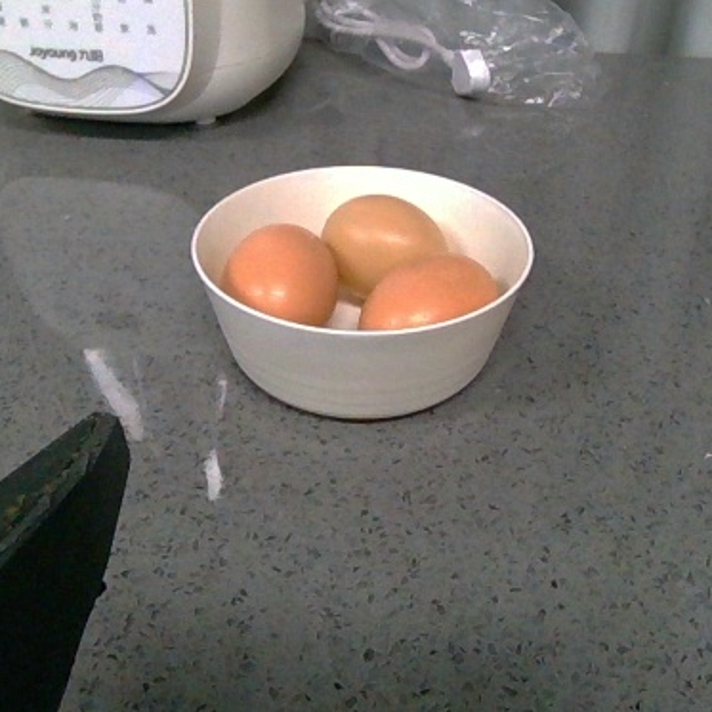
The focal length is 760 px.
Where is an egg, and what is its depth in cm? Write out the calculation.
Pixel: (281, 268)
Endpoints: (231, 253), (336, 288)
Apparent span = √((336 - 231)² + (288 - 253)²) = 111 px
Actual span ≈ 4.0 cm
Depth = focal length × actual span / apparent span = 760 × 4.0 / 111 = 27.4 cm
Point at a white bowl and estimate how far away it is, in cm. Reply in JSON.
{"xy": [336, 371], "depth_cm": 23.5}
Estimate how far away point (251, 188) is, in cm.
30.2
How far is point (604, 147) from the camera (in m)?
0.480
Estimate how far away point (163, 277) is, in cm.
33.7
